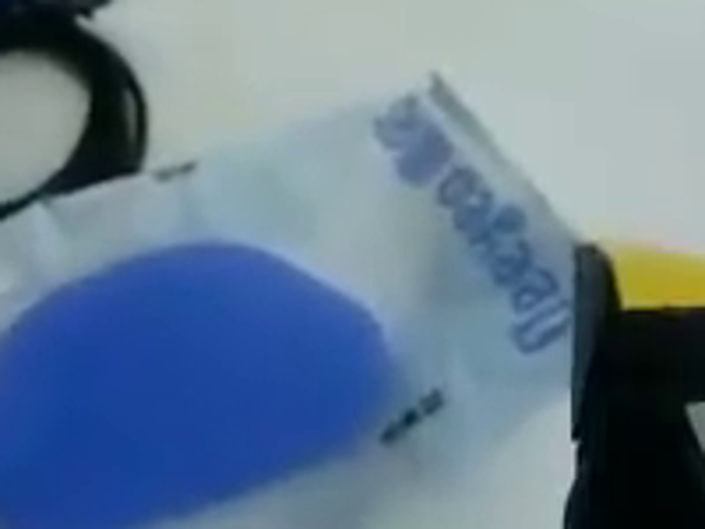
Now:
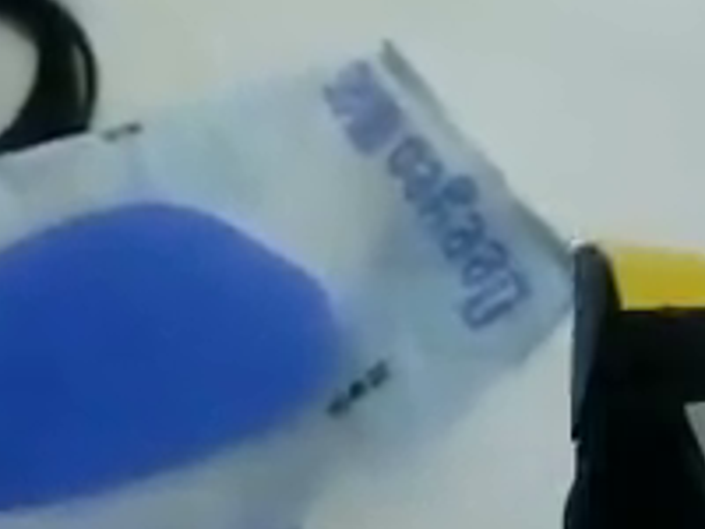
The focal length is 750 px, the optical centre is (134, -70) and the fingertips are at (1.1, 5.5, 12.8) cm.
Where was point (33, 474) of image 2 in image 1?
[88, 509]
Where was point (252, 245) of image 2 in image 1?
[304, 279]
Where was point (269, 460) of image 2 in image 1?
[324, 488]
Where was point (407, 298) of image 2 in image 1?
[459, 326]
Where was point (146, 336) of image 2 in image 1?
[201, 372]
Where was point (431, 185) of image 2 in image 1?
[483, 215]
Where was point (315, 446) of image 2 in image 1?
[370, 474]
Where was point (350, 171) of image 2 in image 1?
[400, 203]
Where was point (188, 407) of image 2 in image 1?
[244, 439]
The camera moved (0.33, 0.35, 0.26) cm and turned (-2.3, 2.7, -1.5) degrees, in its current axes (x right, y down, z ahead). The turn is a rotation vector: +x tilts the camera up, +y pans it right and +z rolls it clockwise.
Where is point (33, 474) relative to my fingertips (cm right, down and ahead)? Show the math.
In image 1: (88, 509)
Lens distortion: too large to triangulate
Estimated depth ~ 14.1 cm
Right of the camera ~ -2.4 cm
Down from the camera ~ 12.8 cm
From the fingertips = (right, down, depth) - fingertips = (-2.4, 12.8, 14.1) - (1.1, 5.5, 12.8) = (-3.5, 7.3, 1.3) cm
Between the fingers? no
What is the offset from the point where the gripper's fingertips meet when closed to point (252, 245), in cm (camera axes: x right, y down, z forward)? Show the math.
In image 1: (304, 279)
Lens distortion: too large to triangulate
Estimated depth ~ 17.5 cm
Right of the camera ~ 2.9 cm
Down from the camera ~ 7.9 cm
From the fingertips = (right, down, depth) - fingertips = (2.9, 7.9, 17.5) - (1.1, 5.5, 12.8) = (1.8, 2.4, 4.7) cm
Between the fingers? no
